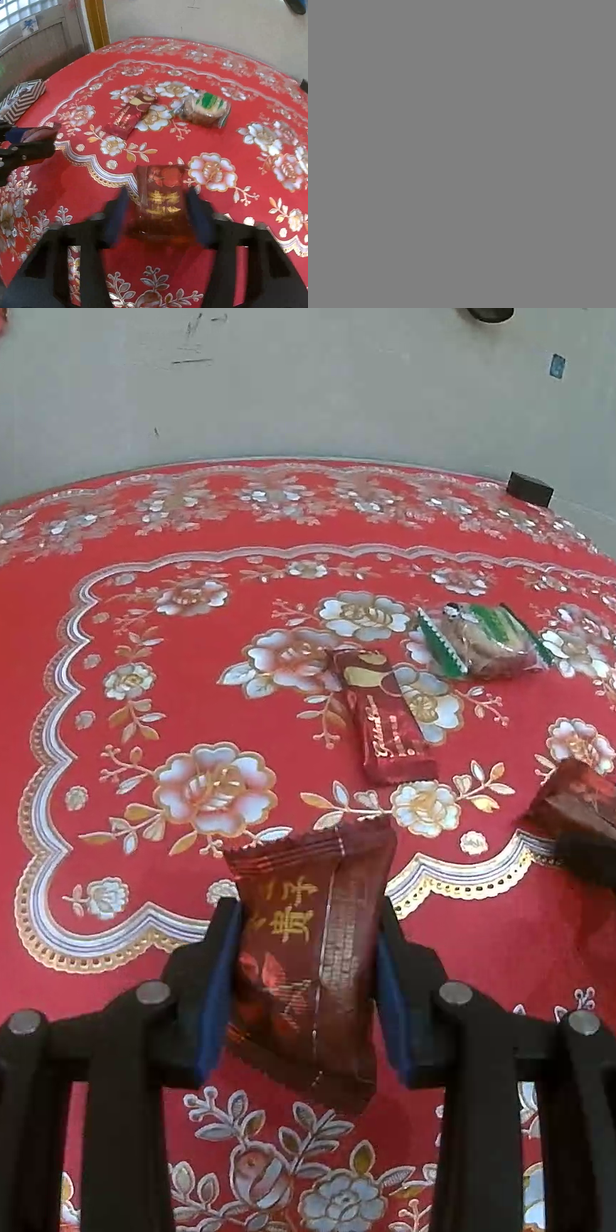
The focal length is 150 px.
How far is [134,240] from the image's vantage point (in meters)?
0.11

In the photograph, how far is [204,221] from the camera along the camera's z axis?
2.89 inches

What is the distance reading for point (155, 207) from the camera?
9.5 centimetres

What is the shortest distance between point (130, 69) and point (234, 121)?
0.756 ft

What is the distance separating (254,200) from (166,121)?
13.7 cm

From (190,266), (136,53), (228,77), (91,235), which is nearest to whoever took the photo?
(91,235)

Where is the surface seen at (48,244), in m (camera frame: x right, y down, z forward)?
(-0.054, 0.046, 0.049)

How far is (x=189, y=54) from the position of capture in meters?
0.32

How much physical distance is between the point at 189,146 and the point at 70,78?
0.34 meters

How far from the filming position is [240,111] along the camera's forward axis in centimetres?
18.6

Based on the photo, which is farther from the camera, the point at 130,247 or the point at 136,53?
the point at 136,53

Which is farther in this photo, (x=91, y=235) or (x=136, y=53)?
(x=136, y=53)

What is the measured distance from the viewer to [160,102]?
0.20 metres

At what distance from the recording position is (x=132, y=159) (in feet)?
0.49

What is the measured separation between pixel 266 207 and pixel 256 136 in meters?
0.10

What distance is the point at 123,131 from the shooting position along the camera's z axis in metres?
0.17

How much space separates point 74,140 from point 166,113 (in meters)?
0.13

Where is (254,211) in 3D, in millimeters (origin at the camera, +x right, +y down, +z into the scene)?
(96, 56, 108)

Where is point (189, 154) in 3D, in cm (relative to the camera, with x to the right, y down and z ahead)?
(3.7, 0.0, 14.9)

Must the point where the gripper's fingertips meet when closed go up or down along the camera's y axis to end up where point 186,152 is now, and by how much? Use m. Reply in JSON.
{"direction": "up", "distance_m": 0.039}

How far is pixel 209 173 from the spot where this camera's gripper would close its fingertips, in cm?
5.4

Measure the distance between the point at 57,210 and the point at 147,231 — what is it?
9.9cm

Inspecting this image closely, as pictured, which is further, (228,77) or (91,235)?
(228,77)

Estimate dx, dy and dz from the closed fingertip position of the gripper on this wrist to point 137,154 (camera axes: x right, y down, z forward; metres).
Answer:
(-0.021, -0.037, 0.024)

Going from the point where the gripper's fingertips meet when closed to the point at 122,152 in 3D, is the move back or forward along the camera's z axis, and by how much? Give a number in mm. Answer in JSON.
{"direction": "forward", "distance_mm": 26}

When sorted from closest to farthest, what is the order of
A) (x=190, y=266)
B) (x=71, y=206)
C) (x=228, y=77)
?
(x=190, y=266)
(x=71, y=206)
(x=228, y=77)

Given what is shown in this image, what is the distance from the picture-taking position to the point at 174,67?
0.27 m
